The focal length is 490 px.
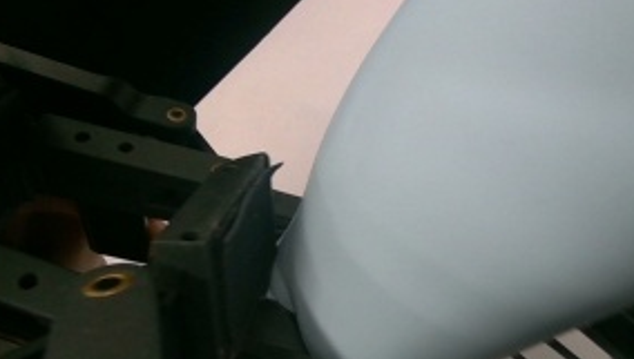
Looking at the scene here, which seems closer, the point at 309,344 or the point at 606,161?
the point at 606,161

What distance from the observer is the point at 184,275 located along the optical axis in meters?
0.076

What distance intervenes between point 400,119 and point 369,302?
1.15 inches

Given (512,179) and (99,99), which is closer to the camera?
(512,179)

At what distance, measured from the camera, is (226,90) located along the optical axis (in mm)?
430

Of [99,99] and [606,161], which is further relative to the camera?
[99,99]

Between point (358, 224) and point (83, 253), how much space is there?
11.6 cm

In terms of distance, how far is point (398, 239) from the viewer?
0.065 metres

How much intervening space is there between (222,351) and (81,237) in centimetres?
9.5

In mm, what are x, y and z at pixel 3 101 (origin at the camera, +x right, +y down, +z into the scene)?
(-71, -18, 119)

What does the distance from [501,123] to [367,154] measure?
27 millimetres

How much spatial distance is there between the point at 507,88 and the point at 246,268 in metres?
0.064

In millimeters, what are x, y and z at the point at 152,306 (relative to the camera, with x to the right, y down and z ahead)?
(-22, 18, 70)

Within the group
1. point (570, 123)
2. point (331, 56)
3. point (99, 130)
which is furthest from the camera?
point (331, 56)

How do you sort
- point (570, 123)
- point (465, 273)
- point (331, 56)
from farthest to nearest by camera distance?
point (331, 56) → point (465, 273) → point (570, 123)

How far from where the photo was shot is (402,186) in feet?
0.205

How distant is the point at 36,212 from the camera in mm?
149

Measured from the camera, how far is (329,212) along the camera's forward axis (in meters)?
0.081

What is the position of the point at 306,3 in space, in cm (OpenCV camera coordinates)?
(-0.8, -16.4, 45.3)

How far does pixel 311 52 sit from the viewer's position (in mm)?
378

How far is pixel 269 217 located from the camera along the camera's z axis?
96 mm

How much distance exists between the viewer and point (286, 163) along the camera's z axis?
0.298 m

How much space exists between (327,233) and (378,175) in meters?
0.020
